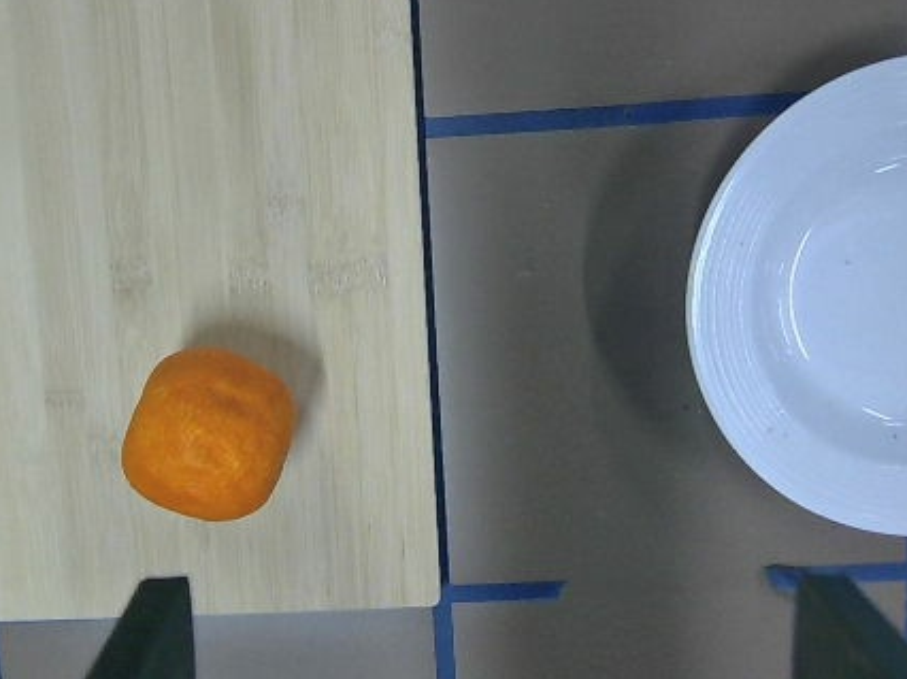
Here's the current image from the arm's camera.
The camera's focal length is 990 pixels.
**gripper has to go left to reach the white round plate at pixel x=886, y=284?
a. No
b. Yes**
a

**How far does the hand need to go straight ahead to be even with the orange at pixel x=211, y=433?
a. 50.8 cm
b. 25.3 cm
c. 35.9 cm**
b

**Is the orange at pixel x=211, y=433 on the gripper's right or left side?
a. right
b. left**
b

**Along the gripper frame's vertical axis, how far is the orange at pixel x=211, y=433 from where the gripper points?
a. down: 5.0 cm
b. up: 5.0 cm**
a

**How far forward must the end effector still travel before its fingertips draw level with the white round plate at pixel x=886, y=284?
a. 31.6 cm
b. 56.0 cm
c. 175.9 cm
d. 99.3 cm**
a

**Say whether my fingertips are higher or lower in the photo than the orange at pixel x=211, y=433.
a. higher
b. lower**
b

